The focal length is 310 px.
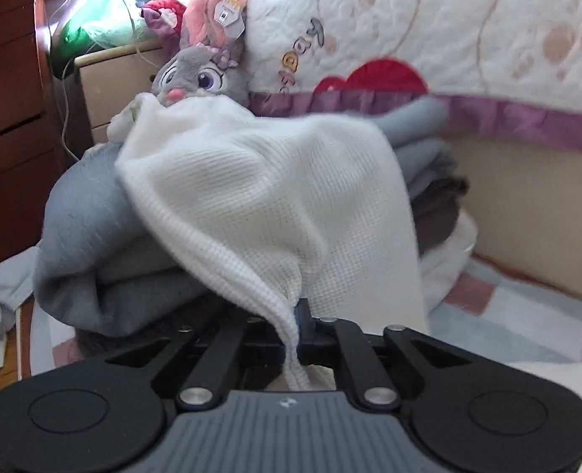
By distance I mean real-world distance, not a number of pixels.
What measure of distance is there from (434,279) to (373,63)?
316 millimetres

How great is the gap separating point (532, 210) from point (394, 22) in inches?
12.36

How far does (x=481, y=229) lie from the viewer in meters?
0.359

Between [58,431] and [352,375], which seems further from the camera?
[352,375]

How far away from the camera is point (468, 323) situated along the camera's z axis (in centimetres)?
32.3

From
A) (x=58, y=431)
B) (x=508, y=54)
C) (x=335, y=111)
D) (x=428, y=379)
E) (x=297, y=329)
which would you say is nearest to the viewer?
(x=58, y=431)

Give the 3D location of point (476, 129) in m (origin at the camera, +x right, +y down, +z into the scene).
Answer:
(0.225, -0.132, 0.319)

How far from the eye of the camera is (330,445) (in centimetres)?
4.6

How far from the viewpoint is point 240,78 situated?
619 millimetres

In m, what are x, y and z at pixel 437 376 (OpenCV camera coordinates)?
(0.035, 0.033, 0.063)

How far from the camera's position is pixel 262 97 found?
61.3cm

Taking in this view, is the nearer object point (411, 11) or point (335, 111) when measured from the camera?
point (411, 11)

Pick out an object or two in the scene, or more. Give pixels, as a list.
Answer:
- white garment (266,208)

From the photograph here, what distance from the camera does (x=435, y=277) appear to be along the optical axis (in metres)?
0.320

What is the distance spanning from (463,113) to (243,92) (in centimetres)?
46.0

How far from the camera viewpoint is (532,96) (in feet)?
0.812

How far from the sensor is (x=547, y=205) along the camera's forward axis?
10.81 inches

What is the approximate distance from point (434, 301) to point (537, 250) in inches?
6.14
